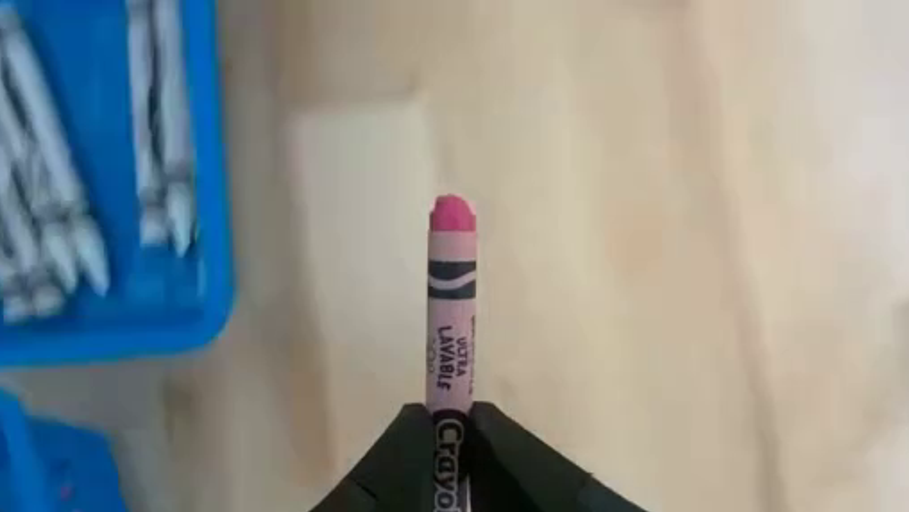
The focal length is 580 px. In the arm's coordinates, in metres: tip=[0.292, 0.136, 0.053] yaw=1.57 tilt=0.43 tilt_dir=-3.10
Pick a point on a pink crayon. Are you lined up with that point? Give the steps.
Pink crayon: pixel (448, 341)
Spot straight below the gripper: (440, 403)
Offset right in the image: about -0.002 m
Offset up in the image: about 0.015 m
Image right, in the arm's axes = (cos(yaw), sin(yaw)) = (cos(1.57), sin(1.57)) = (0.001, 1.000)
Image up, in the arm's axes = (-sin(yaw), cos(yaw)) = (-1.000, 0.001)
Move = offset right * image right + offset up * image up = -0.002 * (0.001, 1.000) + 0.015 * (-1.000, 0.001) = (-0.015, -0.002) m
Goal = tip + move = (0.292, 0.136) + (-0.015, -0.002) = (0.277, 0.134) m
Length of the move = sqrt((-0.015)^2 + (-0.002)^2) = 0.015 m
Lined up (within 0.02 m)? 0.015 < 0.02, so yes
